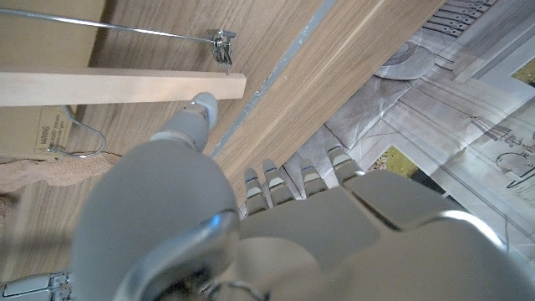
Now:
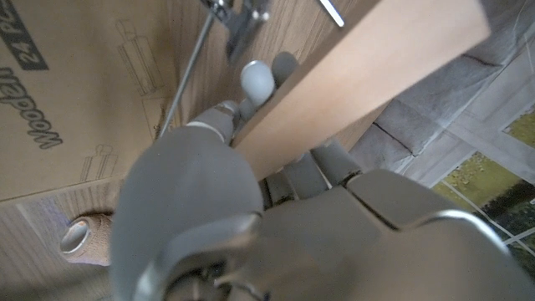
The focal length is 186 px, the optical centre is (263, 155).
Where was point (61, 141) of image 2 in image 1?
out of view
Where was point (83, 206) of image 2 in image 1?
out of view
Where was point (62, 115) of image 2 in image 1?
out of view
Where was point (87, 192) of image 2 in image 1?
out of view
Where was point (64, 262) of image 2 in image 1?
out of view
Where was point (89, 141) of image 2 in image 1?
out of view
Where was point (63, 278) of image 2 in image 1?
out of view
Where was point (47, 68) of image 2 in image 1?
out of view
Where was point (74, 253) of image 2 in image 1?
out of view
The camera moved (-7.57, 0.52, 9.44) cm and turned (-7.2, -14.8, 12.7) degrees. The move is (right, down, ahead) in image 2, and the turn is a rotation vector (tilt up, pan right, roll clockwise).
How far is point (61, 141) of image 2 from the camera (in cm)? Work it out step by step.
Same point in image 1: out of view, so can't triangulate
Depth by eye ≈ 11.5 cm
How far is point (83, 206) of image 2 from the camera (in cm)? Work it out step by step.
Same point in image 1: out of view, so can't triangulate
Depth by eye ≈ 23.6 cm
